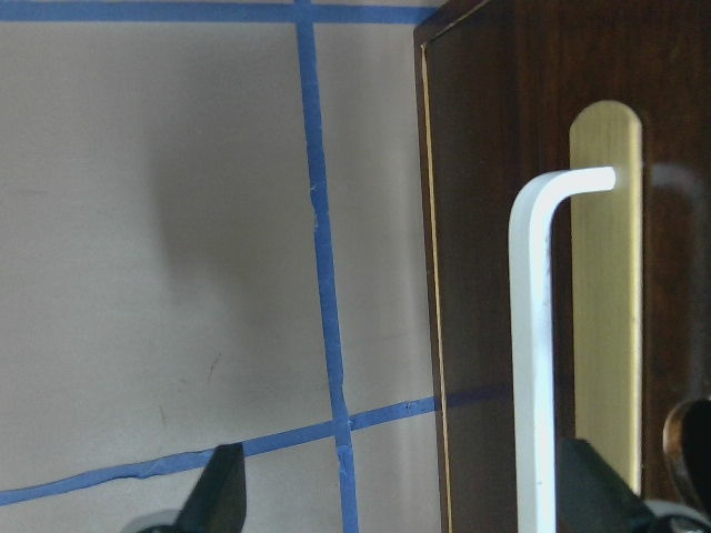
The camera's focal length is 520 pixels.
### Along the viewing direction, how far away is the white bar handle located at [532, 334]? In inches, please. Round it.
about 6 inches

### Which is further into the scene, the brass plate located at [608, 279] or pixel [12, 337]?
pixel [12, 337]

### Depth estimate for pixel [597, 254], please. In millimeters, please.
about 170 millimeters

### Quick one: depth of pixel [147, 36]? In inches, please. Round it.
about 10 inches

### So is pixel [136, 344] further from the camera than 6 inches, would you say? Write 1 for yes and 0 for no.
1

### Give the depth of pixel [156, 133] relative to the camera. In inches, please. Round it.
about 11 inches

